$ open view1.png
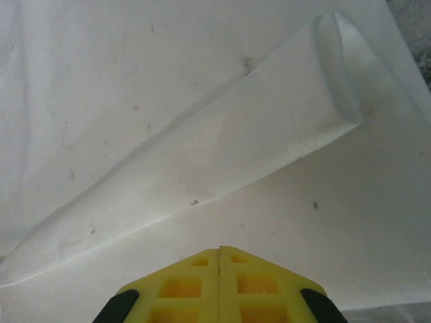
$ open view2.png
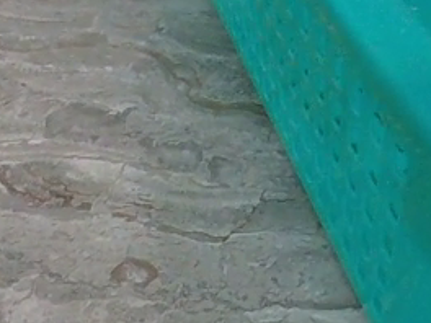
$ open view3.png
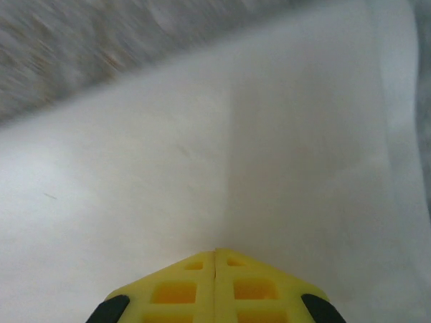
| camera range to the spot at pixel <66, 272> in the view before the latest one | 195 millimetres. |
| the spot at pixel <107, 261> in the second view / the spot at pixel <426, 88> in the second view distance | 126 millimetres. |
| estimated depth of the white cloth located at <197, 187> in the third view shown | 97 millimetres. |
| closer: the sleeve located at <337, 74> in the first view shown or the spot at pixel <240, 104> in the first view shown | The sleeve located at <337, 74> in the first view shown. |
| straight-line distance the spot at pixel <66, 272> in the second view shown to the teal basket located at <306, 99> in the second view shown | 89 millimetres. |
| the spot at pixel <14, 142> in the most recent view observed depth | 109 millimetres. |
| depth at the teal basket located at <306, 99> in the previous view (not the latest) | 189 millimetres. |
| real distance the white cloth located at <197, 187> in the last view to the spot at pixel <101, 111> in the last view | 43 millimetres. |
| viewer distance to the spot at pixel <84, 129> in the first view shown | 177 millimetres. |
